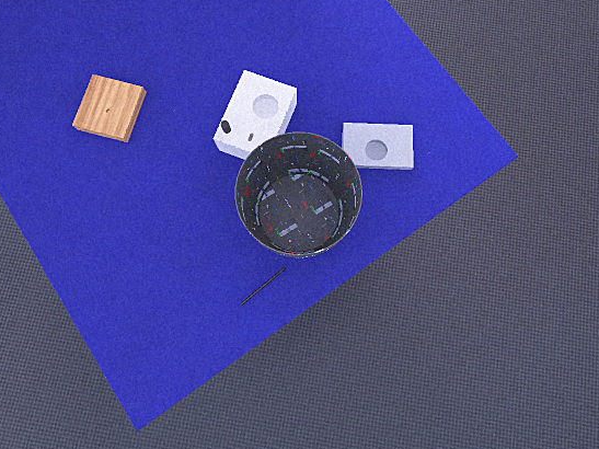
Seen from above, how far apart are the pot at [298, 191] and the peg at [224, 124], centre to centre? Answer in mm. 158
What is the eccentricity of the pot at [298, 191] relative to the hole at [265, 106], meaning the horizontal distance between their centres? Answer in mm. 161
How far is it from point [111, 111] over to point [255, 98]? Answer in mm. 232
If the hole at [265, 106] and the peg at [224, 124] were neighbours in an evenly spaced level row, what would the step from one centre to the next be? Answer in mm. 68
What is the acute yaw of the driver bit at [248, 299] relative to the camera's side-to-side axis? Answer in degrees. 40
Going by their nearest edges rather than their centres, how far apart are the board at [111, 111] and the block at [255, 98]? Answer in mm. 145
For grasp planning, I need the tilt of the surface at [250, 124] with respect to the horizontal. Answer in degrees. 0
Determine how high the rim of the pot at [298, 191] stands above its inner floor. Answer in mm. 117
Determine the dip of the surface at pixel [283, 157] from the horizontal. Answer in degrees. 81
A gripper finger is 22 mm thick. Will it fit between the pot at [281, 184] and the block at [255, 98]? No.
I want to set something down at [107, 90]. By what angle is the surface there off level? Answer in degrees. 0
